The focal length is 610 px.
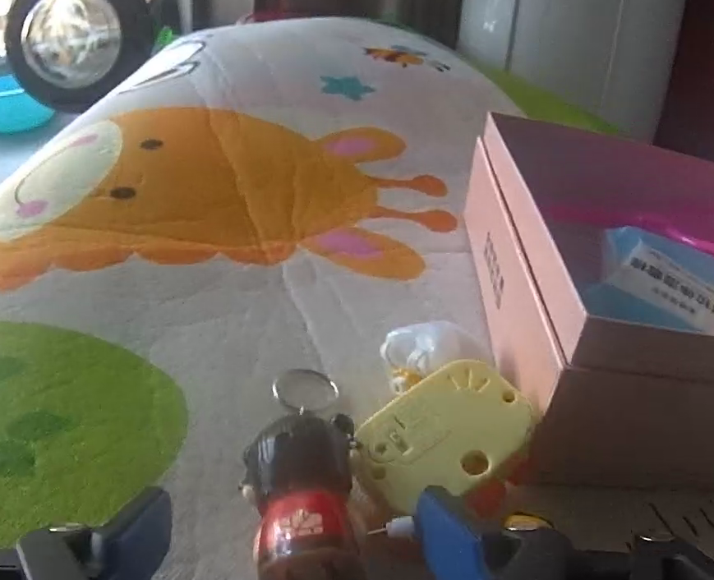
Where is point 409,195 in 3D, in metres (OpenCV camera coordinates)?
(0.033, -0.059, 0.378)

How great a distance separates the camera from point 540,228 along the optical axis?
209 millimetres

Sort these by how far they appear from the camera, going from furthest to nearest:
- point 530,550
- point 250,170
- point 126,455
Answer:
point 250,170 > point 126,455 > point 530,550

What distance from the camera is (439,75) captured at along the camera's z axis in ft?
1.737

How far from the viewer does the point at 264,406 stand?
213 millimetres

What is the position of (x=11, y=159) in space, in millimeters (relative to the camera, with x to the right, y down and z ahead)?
(-1083, -440, 1712)

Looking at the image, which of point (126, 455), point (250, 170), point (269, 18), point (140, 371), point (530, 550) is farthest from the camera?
point (269, 18)

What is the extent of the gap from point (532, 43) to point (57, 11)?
1.414 m

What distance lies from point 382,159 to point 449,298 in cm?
15.5

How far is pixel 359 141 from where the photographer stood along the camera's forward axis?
1.375 ft

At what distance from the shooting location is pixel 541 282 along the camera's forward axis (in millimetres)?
203

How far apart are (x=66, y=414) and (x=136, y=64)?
1.660 metres

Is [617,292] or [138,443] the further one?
[617,292]

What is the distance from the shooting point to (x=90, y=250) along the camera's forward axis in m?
0.278

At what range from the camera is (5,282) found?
250mm

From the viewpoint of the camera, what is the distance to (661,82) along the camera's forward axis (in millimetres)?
831

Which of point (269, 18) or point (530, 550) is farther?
point (269, 18)

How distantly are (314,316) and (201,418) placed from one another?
0.251 ft

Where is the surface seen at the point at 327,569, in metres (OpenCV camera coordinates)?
(-0.006, 0.065, 0.133)

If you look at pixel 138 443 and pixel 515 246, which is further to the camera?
pixel 515 246

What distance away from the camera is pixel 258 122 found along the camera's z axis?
1.357 ft

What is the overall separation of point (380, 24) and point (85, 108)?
1292mm

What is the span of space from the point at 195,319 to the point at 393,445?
0.366 feet
